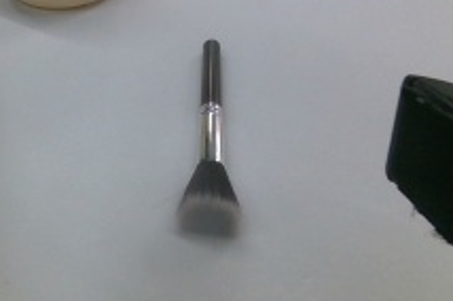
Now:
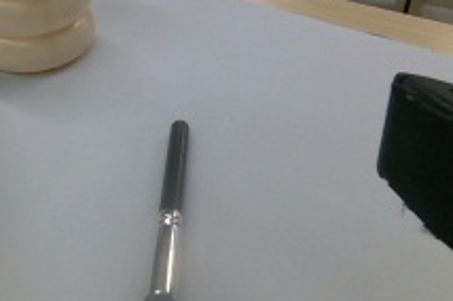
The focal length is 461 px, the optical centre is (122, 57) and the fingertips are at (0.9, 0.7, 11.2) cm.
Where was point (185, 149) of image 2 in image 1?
[218, 61]
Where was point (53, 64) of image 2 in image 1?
[85, 0]
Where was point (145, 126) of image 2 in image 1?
[177, 48]
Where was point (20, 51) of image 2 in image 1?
out of view
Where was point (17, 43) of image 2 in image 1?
out of view
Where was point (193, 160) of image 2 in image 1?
[226, 74]
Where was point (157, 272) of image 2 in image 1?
[206, 139]
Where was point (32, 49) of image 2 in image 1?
out of view
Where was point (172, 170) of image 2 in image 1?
[209, 74]
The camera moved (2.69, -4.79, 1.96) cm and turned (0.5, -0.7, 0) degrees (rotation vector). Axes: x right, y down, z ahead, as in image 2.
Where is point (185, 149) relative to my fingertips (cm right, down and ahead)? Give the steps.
Match in image 1: (218, 61)
Lens distortion: small
With the camera's turn undone = (218, 61) rotated by (-0.5, 0.7, 0) degrees = (224, 65)
Disparity in y = 65 - 149 = -84 px
Pixels from centre = 65 - 57 = 8 px
Depth = (focal length × move down - pixels from centre × move ahead) / disparity = (461 × (-4.79) - 8 × 1.96) / (-84) = (-2208.19 - 15.68) / (-84) = -2223.87 / (-84) = 26.5 cm
Right of the camera = (x - centre x) × depth / focal length = (185 - 122) × 26.5 / 461 = 3.6 cm
Down from the camera = (y - centre y) × depth / focal length = (149 - 57) × 26.5 / 461 = 5.3 cm
From the fingertips = (right, down, depth) - fingertips = (3.6, 5.3, 26.5) - (0.9, 0.7, 11.2) = (2.7, 4.6, 15.3) cm
Between the fingers? no
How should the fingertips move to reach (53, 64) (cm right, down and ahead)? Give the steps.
Match in image 1: (85, 0)
Lens distortion: small
With the camera's turn undone = (85, 0) rotated by (-0.5, 0.7, 0) degrees = (91, 4)
Disparity in y = 4 - 64 = -60 px
Pixels from centre = 4 - 57 = -53 px
Depth = (focal length × move down - pixels from centre × move ahead) / disparity = (461 × (-4.79) - (-53) × 1.96) / (-60) = (-2208.19 - (-103.88)) / (-60) = -2104.31 / (-60) = 35.1 cm
Right of the camera = (x - centre x) × depth / focal length = (53 - 122) × 35.1 / 461 = -5.3 cm
Down from the camera = (y - centre y) × depth / focal length = (64 - 57) × 35.1 / 461 = 0.5 cm
From the fingertips = (right, down, depth) - fingertips = (-5.3, 0.5, 35.1) - (0.9, 0.7, 11.2) = (-6.2, -0.2, 23.9) cm
Between the fingers? no
